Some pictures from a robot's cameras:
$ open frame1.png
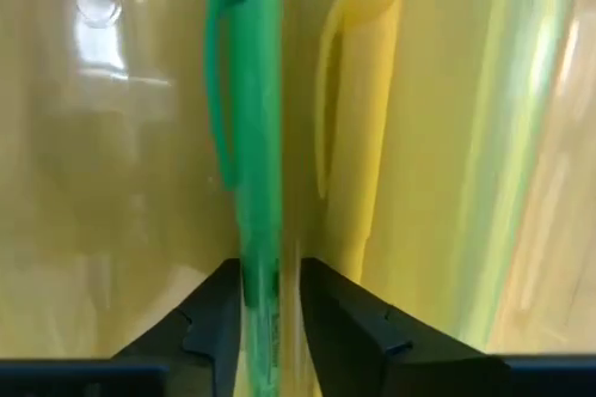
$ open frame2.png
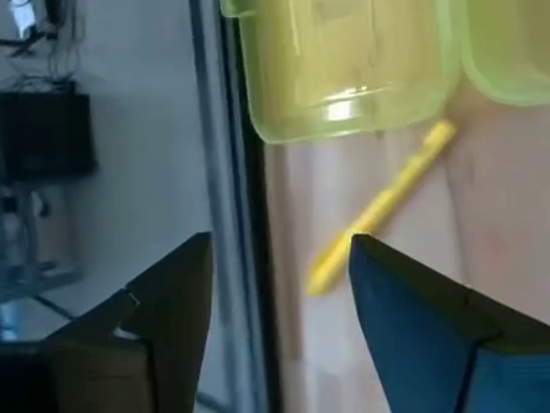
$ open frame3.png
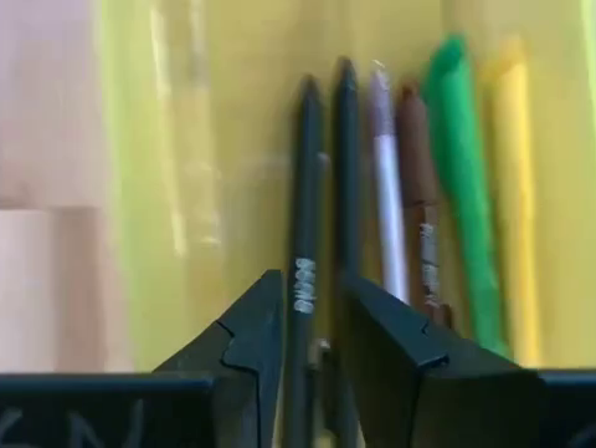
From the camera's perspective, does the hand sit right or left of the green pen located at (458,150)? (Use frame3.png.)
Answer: left
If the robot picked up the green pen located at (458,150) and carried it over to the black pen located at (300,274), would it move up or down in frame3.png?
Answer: down
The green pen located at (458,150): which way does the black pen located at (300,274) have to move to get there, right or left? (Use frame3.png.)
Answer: right
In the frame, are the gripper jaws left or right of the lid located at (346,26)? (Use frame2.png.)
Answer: left
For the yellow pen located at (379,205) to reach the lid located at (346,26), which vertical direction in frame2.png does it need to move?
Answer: up
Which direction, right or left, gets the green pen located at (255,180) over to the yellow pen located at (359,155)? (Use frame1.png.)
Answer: right
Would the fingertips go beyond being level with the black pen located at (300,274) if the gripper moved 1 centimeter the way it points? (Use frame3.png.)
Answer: no
